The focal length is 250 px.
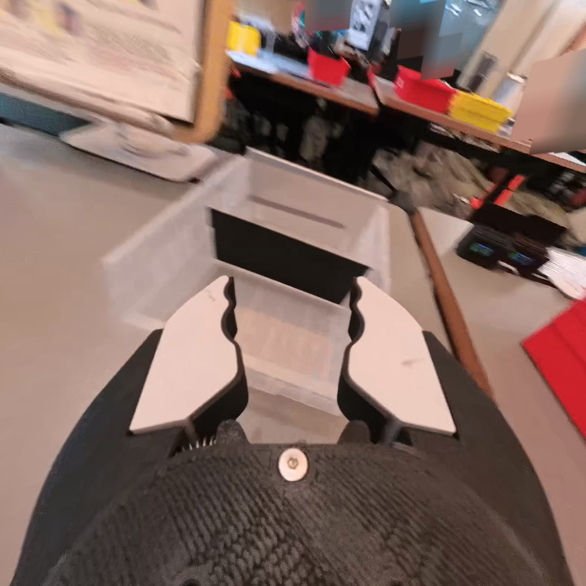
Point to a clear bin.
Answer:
(152, 263)

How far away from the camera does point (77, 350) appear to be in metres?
0.227

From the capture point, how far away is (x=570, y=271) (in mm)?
543

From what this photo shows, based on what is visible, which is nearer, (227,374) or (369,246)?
(227,374)

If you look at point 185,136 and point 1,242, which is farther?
point 185,136

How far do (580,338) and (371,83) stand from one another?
219.5cm

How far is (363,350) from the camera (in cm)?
8.1

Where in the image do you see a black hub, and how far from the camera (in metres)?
[285, 253], 0.298 metres

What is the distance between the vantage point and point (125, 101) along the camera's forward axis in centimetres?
33.8

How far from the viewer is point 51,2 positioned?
30.6 centimetres

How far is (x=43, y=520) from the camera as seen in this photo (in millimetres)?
46

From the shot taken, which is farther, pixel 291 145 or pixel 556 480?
pixel 291 145

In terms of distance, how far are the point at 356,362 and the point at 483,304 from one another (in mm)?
427

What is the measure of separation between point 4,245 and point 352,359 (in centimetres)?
40.6

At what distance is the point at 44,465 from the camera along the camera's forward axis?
0.568 ft

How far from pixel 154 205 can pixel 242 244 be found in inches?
7.57

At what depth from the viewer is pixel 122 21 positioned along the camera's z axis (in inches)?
12.33

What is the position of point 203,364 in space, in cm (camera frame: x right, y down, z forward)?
(-2.8, 2.2, 7.6)

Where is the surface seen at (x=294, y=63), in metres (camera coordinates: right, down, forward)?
(0.013, -1.488, 1.597)

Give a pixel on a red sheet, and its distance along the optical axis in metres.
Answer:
(561, 358), 0.300 metres
